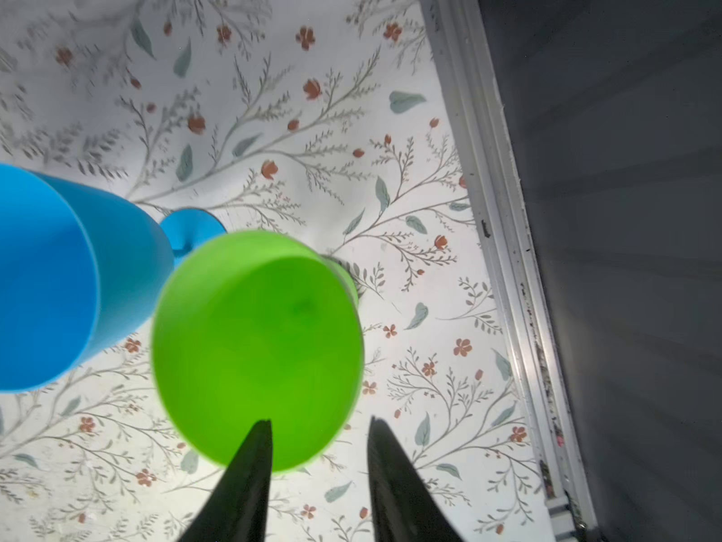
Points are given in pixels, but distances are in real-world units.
### Distance of the point at (369, 405) relative to the point at (593, 351)?
Close to 20.7 cm.

### In this picture, how far from the camera is the point at (340, 227)?
About 27.3 cm.

### Please determine whether the point at (106, 336) is closer to the camera than the point at (190, 514). Yes or no?
yes

### How much distance separates the camera from the point at (369, 405)?
Around 29.4 cm.

### What's the camera depth reading for the point at (593, 351)?
Roughly 30.5 cm.

### What's the distance from my viewpoint to the point at (400, 428)?
Roughly 30.0 cm.

### Camera distance of the point at (430, 95)?
Roughly 27.1 cm from the viewpoint.

